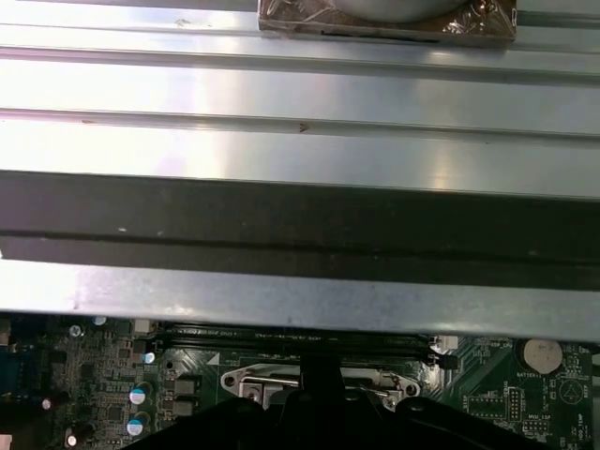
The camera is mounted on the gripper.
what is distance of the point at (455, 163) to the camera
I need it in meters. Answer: 0.230 m.
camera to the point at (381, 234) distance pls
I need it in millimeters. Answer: 49 mm.
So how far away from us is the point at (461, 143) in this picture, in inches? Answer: 9.1 in.
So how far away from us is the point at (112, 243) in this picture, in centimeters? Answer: 4.9 cm.
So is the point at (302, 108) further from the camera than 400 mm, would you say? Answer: Nope.
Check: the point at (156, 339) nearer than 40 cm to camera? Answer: Yep.
